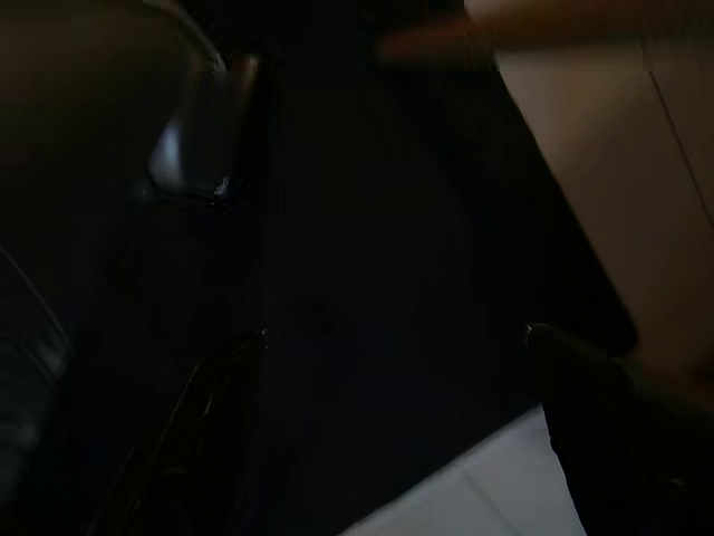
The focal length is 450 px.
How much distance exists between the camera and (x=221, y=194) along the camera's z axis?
0.45 meters

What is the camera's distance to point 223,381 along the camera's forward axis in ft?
0.27

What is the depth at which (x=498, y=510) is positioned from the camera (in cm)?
74.9

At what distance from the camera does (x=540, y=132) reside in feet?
1.70

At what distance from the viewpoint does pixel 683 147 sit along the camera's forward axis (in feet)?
1.89
